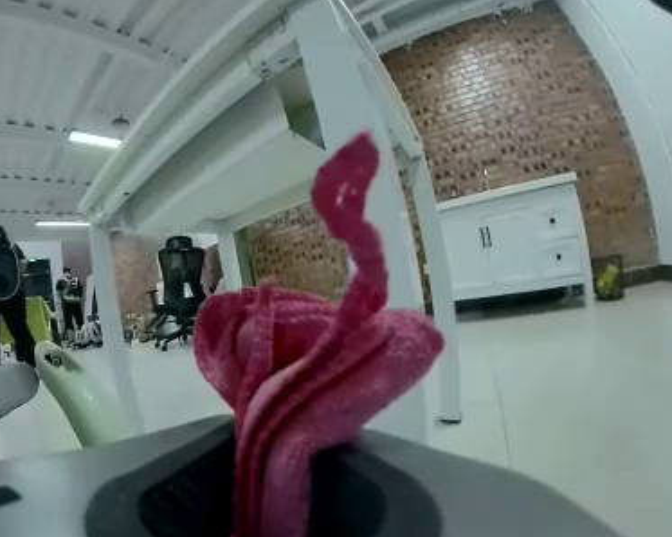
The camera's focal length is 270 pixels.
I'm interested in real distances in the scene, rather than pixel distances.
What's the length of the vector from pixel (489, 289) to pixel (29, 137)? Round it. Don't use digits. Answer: Sixteen feet.
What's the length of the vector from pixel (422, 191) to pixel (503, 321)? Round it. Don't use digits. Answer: Four feet.
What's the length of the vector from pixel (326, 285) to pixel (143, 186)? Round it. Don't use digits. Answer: Seven feet.
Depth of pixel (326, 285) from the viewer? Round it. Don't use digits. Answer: Nine feet.
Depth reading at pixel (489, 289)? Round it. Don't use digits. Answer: Six feet.
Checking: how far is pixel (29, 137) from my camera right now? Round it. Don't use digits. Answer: Six feet.
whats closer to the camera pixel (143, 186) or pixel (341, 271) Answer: Pixel (143, 186).
